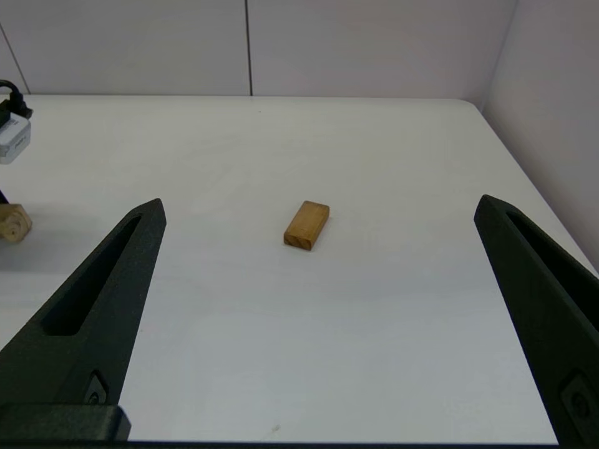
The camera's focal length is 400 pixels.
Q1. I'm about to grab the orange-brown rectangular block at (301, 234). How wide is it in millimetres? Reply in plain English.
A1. The true width of the orange-brown rectangular block at (301, 234) is 29 mm.

